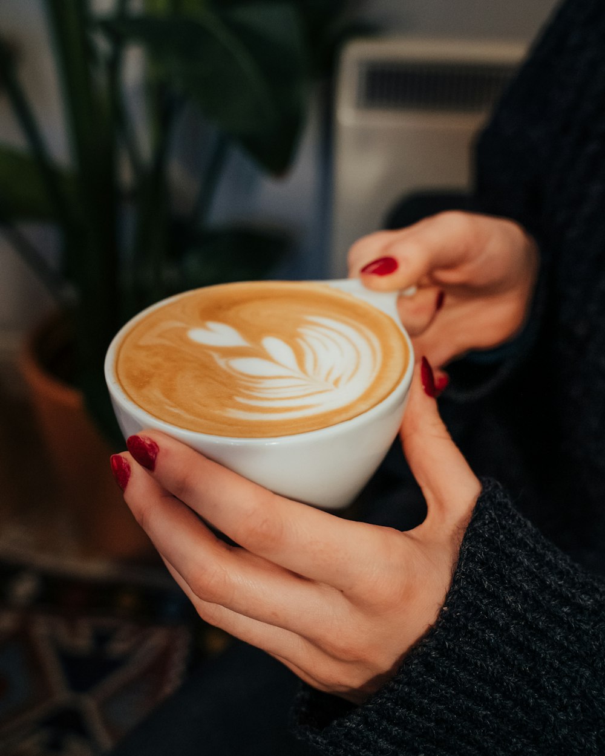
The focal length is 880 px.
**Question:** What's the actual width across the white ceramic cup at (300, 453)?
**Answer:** 9.0 cm.

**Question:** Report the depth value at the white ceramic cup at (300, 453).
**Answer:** 28.0 cm.

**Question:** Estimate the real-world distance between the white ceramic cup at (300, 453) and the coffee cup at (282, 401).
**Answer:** 3.0 cm.

